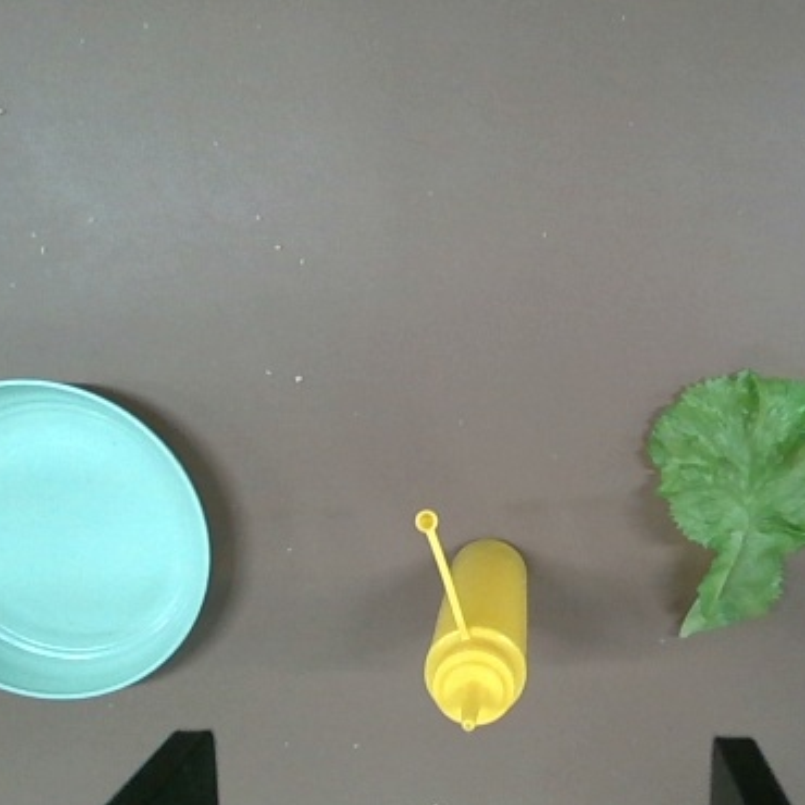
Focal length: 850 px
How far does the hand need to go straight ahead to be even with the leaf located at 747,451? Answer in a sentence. Projected onto the approach axis, the distance from the fingertips to the leaf located at 747,451 comes to 13.4 in.
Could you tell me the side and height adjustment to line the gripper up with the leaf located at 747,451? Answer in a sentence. Relative to where the gripper currently aims, the leaf located at 747,451 lies 5.7 in right and 0.8 in up.
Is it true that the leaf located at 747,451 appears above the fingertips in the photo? Yes.
